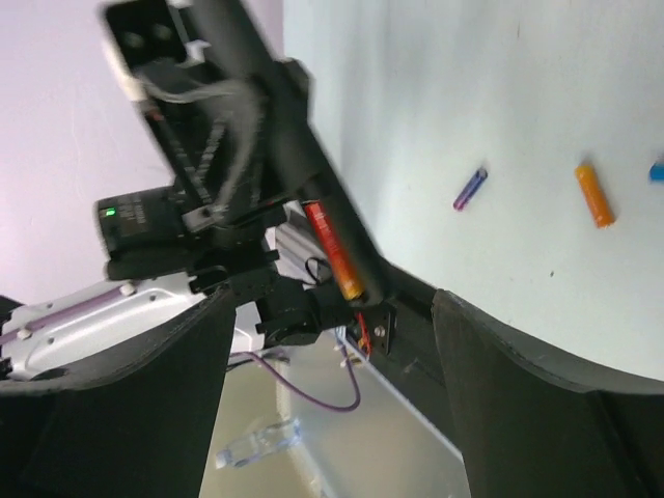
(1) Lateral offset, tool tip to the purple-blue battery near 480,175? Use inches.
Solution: right: 4.9 in
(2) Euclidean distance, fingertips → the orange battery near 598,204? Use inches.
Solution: around 8.4 in
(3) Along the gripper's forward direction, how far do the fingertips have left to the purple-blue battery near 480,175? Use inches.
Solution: around 7.4 in
